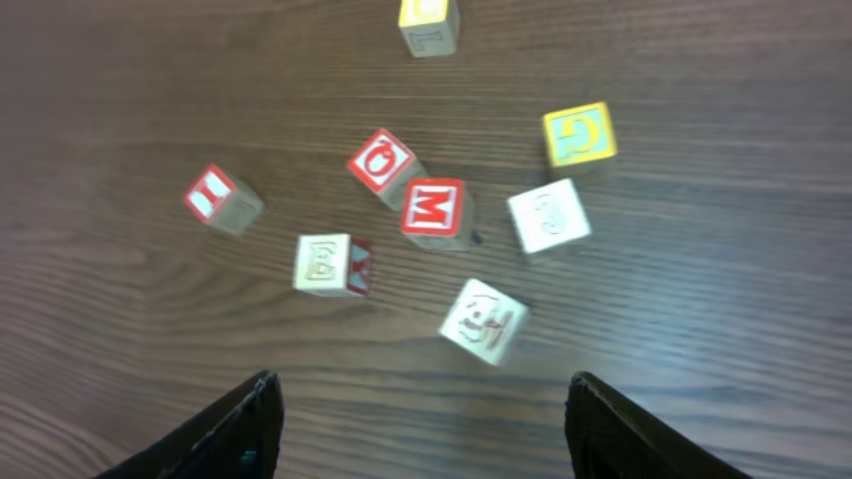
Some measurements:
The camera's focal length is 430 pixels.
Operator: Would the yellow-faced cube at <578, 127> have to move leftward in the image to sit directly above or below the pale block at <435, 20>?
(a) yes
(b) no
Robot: a
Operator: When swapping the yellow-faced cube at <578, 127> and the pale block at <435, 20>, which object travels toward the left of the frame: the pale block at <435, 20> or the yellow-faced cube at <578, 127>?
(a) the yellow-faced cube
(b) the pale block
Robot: a
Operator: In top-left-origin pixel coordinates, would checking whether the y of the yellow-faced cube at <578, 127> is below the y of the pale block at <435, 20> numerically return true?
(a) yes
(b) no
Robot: b
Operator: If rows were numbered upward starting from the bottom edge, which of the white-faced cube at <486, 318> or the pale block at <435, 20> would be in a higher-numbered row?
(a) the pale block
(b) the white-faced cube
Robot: a
